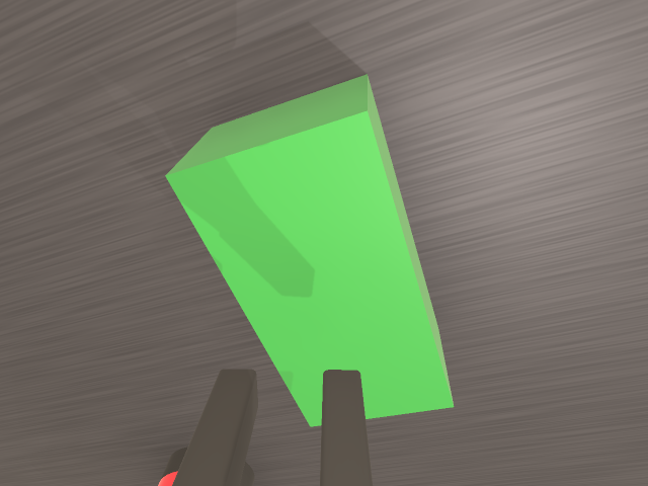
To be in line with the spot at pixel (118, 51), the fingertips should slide six centimetres to the left.
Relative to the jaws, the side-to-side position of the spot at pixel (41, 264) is twelve centimetres to the left.
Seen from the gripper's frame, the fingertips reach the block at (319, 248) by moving one centimetre to the right, three centimetres up and three centimetres forward.
